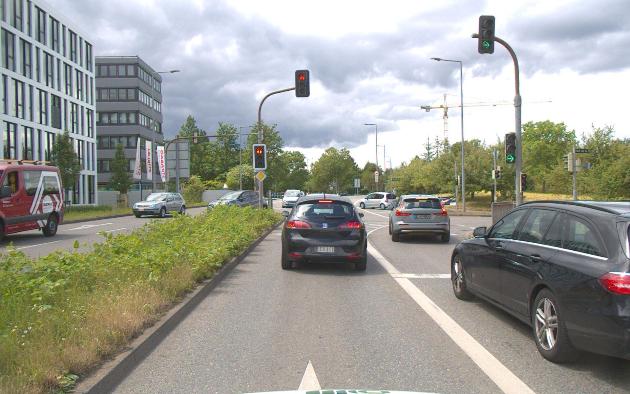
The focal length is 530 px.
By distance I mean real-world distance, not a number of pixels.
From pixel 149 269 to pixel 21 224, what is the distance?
11.5 m

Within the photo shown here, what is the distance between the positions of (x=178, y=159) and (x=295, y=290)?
41.9m

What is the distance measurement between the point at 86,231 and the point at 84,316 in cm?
1689

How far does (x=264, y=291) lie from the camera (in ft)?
27.5

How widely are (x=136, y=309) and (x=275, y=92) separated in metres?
19.6

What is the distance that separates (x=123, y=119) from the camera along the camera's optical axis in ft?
258

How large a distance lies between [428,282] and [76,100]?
178 feet

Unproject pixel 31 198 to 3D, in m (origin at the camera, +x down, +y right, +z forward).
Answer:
(0.13, -9.11, 16.73)

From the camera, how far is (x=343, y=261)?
9955 millimetres

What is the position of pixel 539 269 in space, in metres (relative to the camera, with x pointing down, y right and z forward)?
(0.73, 2.21, 5.34)

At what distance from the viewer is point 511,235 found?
649cm

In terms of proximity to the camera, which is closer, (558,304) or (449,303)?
(558,304)

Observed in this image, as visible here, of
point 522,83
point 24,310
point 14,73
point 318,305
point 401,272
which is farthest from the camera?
point 14,73

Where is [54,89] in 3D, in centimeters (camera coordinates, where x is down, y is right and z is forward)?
(-953, -2541, 5062)

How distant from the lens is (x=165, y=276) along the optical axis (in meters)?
7.23

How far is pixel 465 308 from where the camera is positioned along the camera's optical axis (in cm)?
727

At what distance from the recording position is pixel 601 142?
179 feet

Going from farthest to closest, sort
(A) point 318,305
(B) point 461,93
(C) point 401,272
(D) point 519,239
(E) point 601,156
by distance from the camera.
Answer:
(E) point 601,156
(B) point 461,93
(C) point 401,272
(A) point 318,305
(D) point 519,239

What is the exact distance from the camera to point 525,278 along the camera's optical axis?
5.71 metres

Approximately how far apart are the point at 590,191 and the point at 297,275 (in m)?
46.9

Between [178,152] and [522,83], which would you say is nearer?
[522,83]

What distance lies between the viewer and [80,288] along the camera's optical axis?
618 cm

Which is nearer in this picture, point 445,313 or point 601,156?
point 445,313
